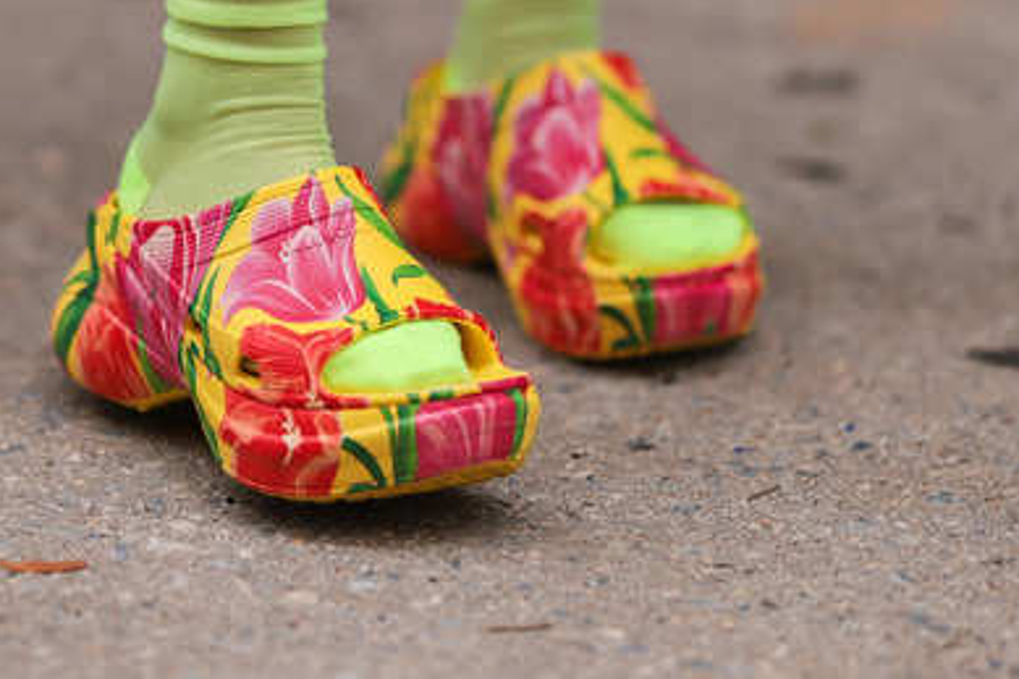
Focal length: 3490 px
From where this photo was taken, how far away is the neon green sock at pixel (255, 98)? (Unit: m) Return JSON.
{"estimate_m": 1.64}
